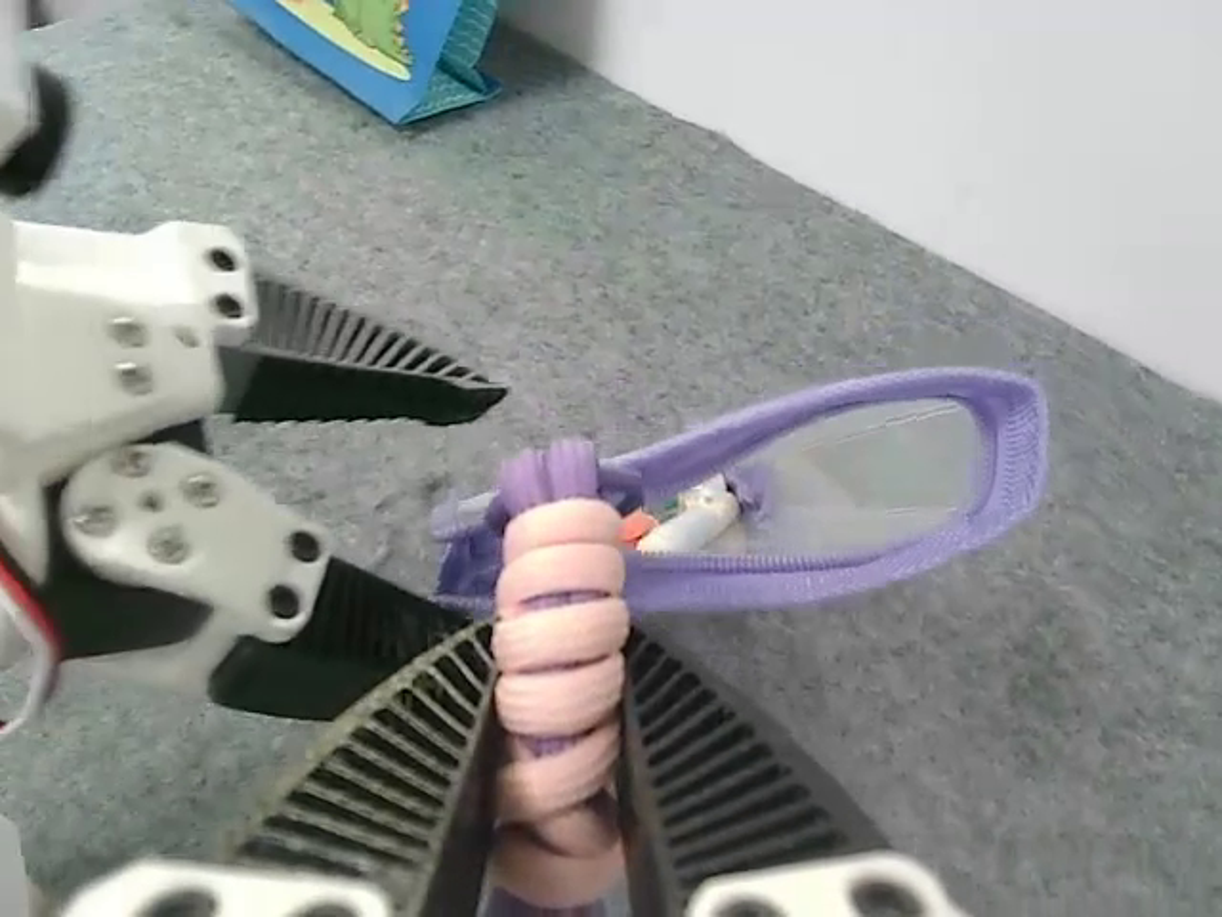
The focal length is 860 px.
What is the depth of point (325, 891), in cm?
7.0
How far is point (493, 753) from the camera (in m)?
0.100
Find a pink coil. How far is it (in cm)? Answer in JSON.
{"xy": [558, 554], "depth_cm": 10.3}
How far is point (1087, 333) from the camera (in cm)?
47.6
